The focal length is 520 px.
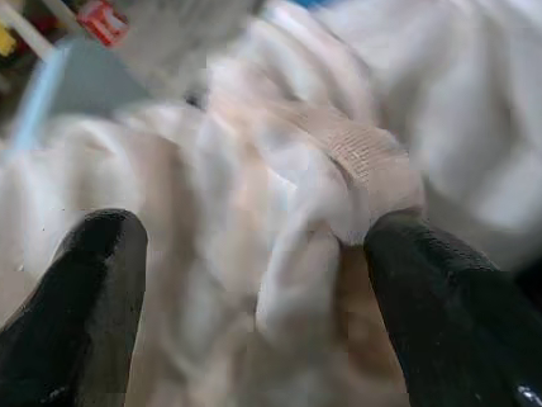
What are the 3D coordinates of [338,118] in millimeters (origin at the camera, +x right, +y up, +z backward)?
(16, 20, -124)

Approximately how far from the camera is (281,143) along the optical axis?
11.6 centimetres

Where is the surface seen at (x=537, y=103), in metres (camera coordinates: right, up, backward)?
(0.069, 0.026, -0.140)

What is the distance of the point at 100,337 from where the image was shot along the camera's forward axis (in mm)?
67

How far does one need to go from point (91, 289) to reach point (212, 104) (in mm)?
86

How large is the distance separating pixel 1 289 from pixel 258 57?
97mm

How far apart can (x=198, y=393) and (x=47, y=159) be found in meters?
0.069

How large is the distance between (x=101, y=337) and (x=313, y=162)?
5.5 centimetres

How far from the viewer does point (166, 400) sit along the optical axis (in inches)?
4.46

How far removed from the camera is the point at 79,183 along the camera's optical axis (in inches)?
4.85

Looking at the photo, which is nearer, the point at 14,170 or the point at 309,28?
the point at 14,170

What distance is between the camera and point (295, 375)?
0.354 feet

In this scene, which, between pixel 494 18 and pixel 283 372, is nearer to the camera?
pixel 283 372

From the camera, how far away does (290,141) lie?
114 mm

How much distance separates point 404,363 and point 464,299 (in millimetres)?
24

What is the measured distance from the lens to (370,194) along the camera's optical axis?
0.105 meters

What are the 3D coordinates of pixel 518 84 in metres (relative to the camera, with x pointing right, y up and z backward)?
(0.065, 0.031, -0.142)

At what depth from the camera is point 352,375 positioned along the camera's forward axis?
11.0 centimetres

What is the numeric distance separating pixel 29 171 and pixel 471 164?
0.367 ft

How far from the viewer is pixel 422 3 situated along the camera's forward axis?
15.8cm

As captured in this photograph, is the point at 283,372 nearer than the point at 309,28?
Yes
